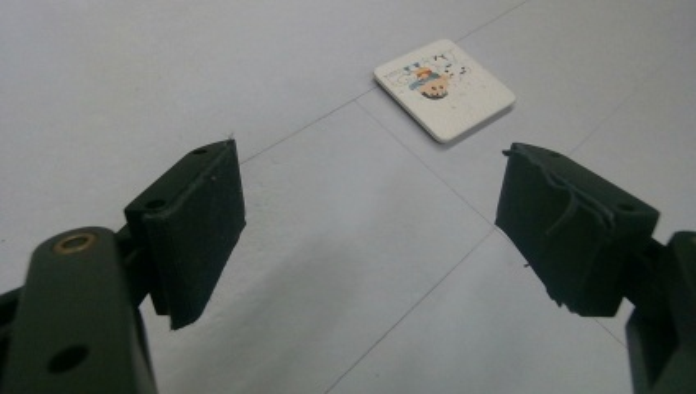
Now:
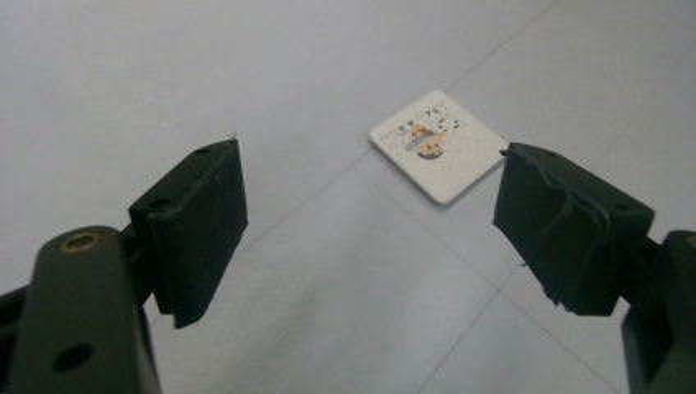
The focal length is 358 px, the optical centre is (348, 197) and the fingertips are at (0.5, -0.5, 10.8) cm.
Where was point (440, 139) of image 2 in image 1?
[445, 81]
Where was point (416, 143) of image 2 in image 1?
[420, 83]
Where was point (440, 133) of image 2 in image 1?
[446, 77]
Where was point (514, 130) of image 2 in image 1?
[521, 83]
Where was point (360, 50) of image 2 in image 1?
out of view
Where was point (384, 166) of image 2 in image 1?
[387, 102]
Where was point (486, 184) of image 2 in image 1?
[490, 130]
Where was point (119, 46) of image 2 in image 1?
out of view
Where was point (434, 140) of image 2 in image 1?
[439, 82]
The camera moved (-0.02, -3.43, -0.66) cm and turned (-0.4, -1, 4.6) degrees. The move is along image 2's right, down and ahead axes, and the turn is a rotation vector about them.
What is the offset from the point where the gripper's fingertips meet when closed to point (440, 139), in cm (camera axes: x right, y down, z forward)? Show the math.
Match in image 1: (445, 81)
Lens distortion: small
Corrected for the turn = (445, 81) rotated by (0.4, 1, -4.6) degrees = (442, 70)
Parallax in y = 70 - 139 = -69 px
Pixels from centre = 70 - 197 = -127 px
Depth = (focal length * move down - pixels from centre * move ahead) / parallax = (358 * (-3.43) - (-127) * (-0.66)) / (-69) = (-1227.94 - 83.82) / (-69) = -1311.76 / (-69) = 19.0 cm
Right of the camera = (x - centre x) * depth / focal length = (440 - 348) * 19.0 / 358 = 4.9 cm
Down from the camera = (y - centre y) * depth / focal length = (139 - 197) * 19.0 / 358 = -3.1 cm
Offset = (right, down, depth) - fingertips = (4.9, -3.1, 19.0) - (0.5, -0.5, 10.8) = (4.4, -2.6, 8.2) cm
Between the fingers? no
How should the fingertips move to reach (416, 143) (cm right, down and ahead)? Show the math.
Match in image 1: (420, 83)
Lens distortion: small
Corrected for the turn = (420, 83) rotated by (0.4, 1, -4.6) degrees = (417, 74)
Parallax in y = 74 - 143 = -69 px
Pixels from centre = 74 - 197 = -123 px
Depth = (focal length * move down - pixels from centre * move ahead) / parallax = (358 * (-3.43) - (-123) * (-0.66)) / (-69) = (-1227.94 - 81.18) / (-69) = -1309.12 / (-69) = 19.0 cm
Right of the camera = (x - centre x) * depth / focal length = (416 - 348) * 19.0 / 358 = 3.6 cm
Down from the camera = (y - centre y) * depth / focal length = (143 - 197) * 19.0 / 358 = -2.9 cm
Offset = (right, down, depth) - fingertips = (3.6, -2.9, 19.0) - (0.5, -0.5, 10.8) = (3.1, -2.4, 8.2) cm
Between the fingers? no
